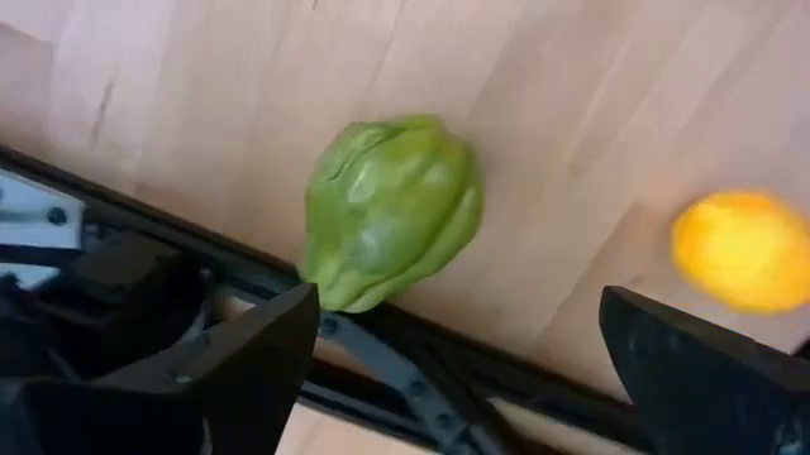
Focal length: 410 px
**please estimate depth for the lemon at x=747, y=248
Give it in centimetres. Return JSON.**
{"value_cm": 17.4}

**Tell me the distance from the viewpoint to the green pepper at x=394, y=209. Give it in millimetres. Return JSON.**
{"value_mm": 158}

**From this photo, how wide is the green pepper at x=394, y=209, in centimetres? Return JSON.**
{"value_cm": 7.3}

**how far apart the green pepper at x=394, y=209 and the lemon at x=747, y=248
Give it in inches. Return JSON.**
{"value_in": 6.0}

